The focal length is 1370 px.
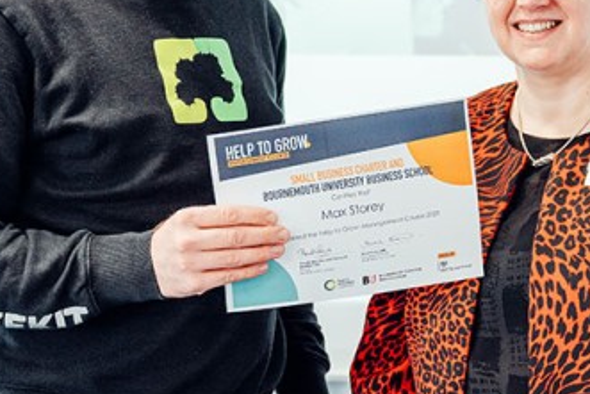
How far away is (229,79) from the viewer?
187cm

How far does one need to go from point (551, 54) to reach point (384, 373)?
49 cm

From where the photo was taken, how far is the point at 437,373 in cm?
173

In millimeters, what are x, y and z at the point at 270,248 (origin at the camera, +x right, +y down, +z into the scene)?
(-29, 62, 1661)

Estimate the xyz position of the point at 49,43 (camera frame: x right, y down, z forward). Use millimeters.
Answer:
(-307, -193, 1748)

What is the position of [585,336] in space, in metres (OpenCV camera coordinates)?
(0.35, 0.17, 1.62)

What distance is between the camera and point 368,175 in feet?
5.49

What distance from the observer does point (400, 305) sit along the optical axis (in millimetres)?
1852

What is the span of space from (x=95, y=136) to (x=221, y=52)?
0.77 ft

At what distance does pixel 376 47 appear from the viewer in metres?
3.28

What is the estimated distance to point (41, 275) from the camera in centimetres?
165

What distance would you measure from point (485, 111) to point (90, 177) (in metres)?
0.53

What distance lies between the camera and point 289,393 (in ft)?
6.69

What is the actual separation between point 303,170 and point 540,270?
0.31 metres

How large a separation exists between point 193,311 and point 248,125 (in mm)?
269

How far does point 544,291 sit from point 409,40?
1684 mm

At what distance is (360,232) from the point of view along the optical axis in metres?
1.70

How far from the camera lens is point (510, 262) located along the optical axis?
5.56 ft
